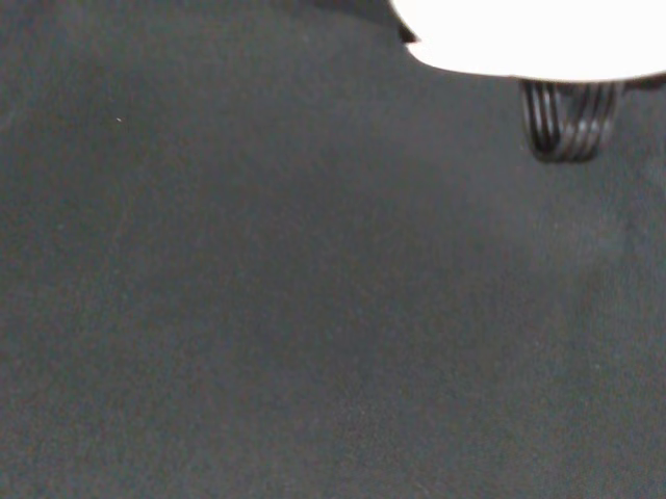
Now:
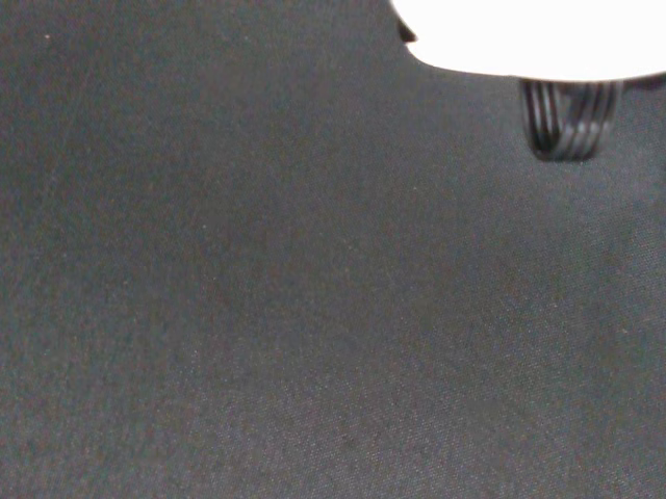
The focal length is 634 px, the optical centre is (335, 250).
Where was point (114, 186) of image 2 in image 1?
[170, 239]
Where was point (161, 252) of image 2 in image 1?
[206, 293]
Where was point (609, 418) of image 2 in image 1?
[587, 442]
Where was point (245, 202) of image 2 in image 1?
[276, 253]
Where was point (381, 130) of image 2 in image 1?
[389, 195]
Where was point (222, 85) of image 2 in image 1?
[259, 159]
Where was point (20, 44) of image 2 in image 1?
[97, 125]
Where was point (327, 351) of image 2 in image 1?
[343, 380]
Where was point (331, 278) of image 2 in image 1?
[347, 317]
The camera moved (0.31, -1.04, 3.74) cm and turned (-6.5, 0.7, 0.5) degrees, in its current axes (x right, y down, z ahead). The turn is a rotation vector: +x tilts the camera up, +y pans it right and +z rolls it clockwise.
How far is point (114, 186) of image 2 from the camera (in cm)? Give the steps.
Match in image 1: (170, 239)
Lens distortion: small
Corrected for the turn = (170, 239) rotated by (6.5, -0.7, -0.5) degrees = (160, 168)
Disparity in x = 160 - 114 = 46 px
Pixels from centre = 160 - 335 = -175 px
Depth = (focal length * move right - pixels from centre * move ahead) / disparity = (634 * 0.31 - (-175) * 3.74) / 46 = (196.54 - (-654.5)) / 46 = 851.04 / 46 = 18.5 cm
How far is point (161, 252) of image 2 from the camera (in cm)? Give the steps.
Match in image 1: (206, 293)
Lens distortion: small
Corrected for the turn = (206, 293) rotated by (6.5, -0.7, -0.5) degrees = (198, 222)
Disparity in x = 198 - 161 = 37 px
Pixels from centre = 198 - 335 = -137 px
Depth = (focal length * move right - pixels from centre * move ahead) / disparity = (634 * 0.31 - (-137) * 3.74) / 37 = (196.54 - (-512.38)) / 37 = 708.92 / 37 = 19.2 cm
